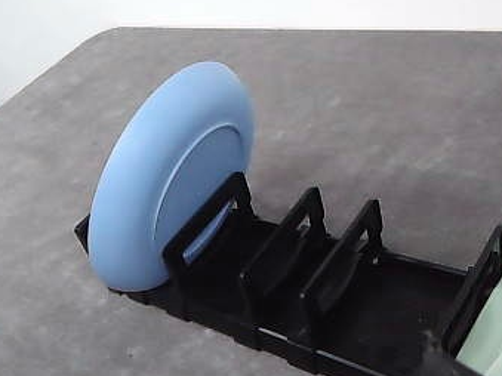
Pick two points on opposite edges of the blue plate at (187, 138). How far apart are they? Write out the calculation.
Physical size ≈ 18.3 cm
Opposite edges: (96, 272), (236, 77)
Size in pixels = sqrt((236 - 96)^2 + (272 - 77)^2) = 240 px
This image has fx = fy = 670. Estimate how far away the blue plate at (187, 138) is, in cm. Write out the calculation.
Distance from the camera = focal length * physical size / size in pixels = 670 * 18.3 / 240 = 51.1 cm
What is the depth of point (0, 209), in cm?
79.4
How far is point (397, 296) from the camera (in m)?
0.501
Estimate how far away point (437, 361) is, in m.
0.121
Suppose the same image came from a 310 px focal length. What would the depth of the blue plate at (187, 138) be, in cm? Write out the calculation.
Distance from the camera = focal length * physical size / size in pixels = 310 * 18.3 / 240 = 23.6 cm
